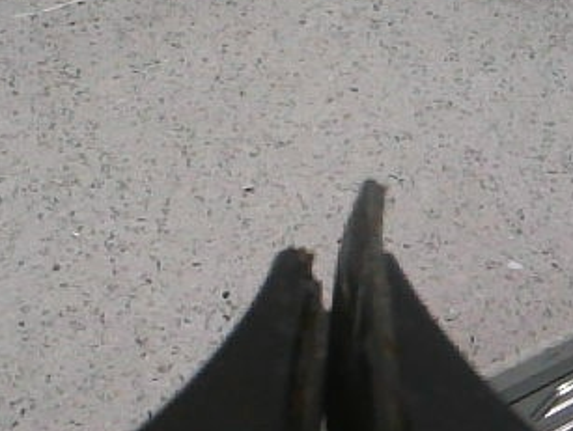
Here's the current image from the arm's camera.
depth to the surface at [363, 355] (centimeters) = 9.9
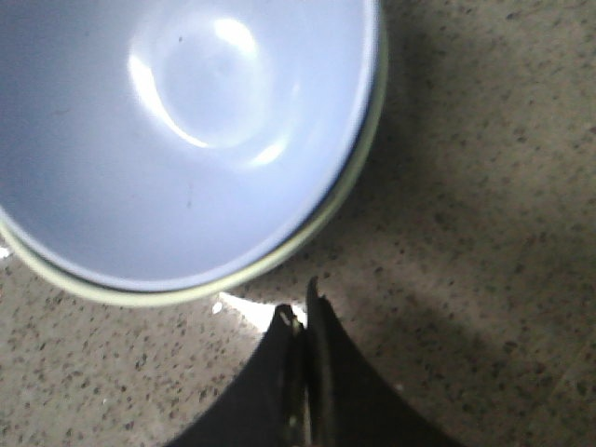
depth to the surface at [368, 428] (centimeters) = 6.4
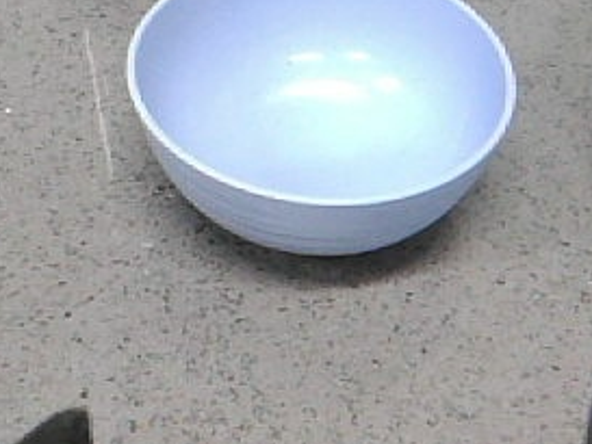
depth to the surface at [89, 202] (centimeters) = 40.0
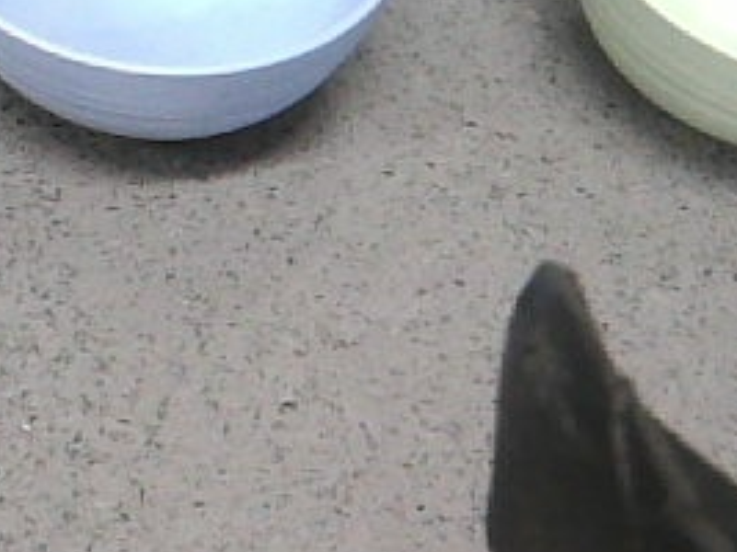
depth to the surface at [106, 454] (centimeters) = 32.0
